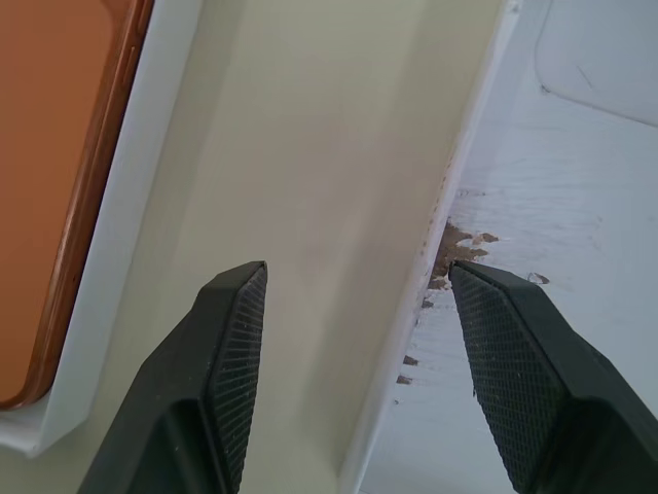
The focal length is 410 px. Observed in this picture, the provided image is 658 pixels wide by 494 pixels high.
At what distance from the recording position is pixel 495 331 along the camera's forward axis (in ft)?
0.256

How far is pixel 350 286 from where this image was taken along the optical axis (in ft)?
0.414

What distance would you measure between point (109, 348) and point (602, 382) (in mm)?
129

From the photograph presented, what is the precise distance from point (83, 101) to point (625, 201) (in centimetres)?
15.8

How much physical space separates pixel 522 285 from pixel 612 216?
71mm

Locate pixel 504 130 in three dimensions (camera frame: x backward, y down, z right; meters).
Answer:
(-0.123, -0.035, 0.055)

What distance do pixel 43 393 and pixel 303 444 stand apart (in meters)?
0.075

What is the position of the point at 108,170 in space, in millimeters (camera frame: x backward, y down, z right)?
(-108, -20, -58)

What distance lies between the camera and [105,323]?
12.0cm

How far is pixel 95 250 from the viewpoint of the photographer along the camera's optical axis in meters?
0.105

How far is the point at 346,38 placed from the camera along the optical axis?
12.4 centimetres

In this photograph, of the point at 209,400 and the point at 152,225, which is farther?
the point at 152,225

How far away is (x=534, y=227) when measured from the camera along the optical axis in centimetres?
12.4

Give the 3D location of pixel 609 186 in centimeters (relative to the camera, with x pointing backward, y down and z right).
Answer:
(-12.3, -1.8, 8.8)

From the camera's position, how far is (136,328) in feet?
0.421

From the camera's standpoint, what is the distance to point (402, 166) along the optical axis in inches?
4.84

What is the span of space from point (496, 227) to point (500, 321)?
0.056 meters

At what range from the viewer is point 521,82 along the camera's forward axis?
12.2 centimetres

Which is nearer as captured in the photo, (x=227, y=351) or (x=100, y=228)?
(x=227, y=351)

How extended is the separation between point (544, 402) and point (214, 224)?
10.0cm

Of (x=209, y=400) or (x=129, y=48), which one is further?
(x=129, y=48)
